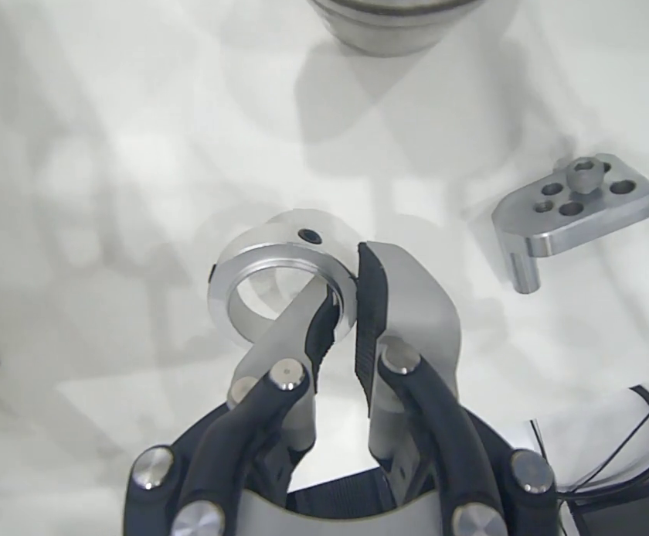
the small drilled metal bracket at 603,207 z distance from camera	10 centimeters.
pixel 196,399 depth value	19 centimeters.
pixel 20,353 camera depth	19 centimeters.
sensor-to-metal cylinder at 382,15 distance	5 centimeters.
